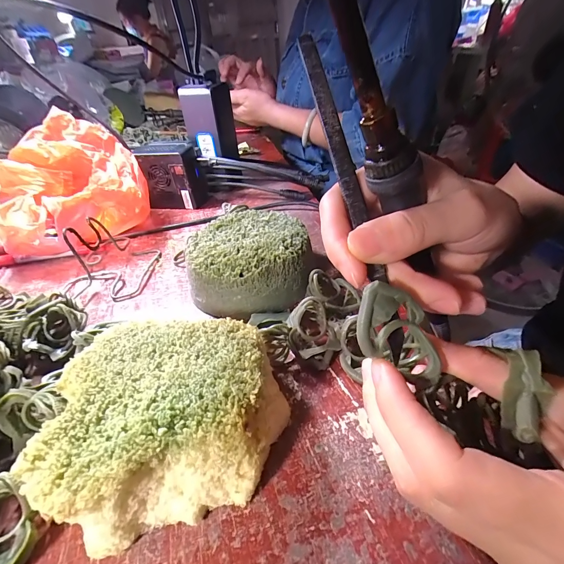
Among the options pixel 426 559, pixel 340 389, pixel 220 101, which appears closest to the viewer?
pixel 426 559

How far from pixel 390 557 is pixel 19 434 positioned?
0.194m

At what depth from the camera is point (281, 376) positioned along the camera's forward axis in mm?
198

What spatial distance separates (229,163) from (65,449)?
0.351m

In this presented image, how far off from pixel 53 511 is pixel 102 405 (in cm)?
4.3

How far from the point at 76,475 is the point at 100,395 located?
0.036 meters

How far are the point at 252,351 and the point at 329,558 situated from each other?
93 mm

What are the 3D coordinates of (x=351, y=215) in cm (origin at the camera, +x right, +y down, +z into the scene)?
(3.2, -3.0, 14.0)

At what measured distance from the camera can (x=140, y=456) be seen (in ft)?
0.413

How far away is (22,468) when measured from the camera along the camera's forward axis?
12.7 centimetres

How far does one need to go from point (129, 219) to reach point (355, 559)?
33.7cm

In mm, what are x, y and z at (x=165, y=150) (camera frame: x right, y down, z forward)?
(-143, -162, 383)

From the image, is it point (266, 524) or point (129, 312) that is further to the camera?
point (129, 312)

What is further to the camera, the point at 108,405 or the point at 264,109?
the point at 264,109

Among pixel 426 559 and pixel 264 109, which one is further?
pixel 264 109

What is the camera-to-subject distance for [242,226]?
26.4cm

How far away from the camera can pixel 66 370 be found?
0.537ft

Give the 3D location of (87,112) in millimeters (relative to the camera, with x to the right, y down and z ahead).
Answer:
(-372, -324, 593)

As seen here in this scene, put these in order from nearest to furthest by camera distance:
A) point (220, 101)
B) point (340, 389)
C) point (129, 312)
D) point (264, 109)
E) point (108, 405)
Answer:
point (108, 405), point (340, 389), point (129, 312), point (220, 101), point (264, 109)

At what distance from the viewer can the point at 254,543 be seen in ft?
0.437

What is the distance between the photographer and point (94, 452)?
12.8 centimetres

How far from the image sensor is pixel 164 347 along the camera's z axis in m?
0.171

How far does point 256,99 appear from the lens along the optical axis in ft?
1.801
